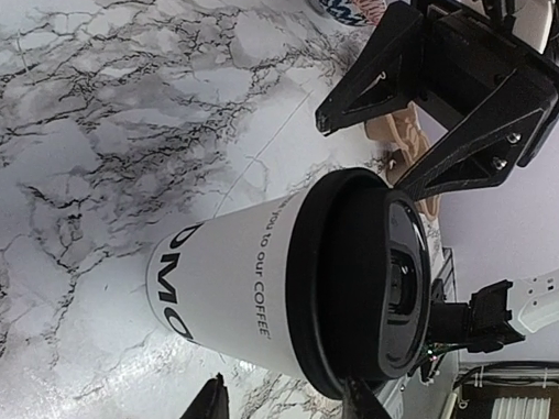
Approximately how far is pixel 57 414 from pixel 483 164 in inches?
9.49

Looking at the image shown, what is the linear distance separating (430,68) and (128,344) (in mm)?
222

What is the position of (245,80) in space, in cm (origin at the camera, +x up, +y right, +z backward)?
(9.3, -2.4, -25.8)

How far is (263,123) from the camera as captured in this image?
269mm

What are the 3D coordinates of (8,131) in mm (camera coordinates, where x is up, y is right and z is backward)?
(34, -120, -131)

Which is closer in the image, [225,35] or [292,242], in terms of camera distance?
[292,242]

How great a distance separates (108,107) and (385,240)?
0.151m

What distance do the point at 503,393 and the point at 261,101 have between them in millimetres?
749

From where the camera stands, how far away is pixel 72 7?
156 mm

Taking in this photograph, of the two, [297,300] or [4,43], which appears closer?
[297,300]

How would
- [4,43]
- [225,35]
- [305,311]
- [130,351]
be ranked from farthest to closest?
[225,35] → [130,351] → [4,43] → [305,311]

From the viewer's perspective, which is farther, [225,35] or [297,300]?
[225,35]

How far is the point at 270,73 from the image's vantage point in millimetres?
282

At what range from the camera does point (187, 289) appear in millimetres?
151

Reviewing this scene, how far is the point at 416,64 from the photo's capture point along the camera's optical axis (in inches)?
7.54

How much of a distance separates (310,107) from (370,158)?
119 mm

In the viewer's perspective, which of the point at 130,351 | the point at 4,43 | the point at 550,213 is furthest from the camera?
the point at 550,213

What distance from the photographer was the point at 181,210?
0.205 meters

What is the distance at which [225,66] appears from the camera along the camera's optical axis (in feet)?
0.794

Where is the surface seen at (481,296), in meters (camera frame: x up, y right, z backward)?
(-0.120, 0.276, -0.448)

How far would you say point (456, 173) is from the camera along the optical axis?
6.57 inches

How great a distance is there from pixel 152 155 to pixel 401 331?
0.151 m

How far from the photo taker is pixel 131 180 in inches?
7.15
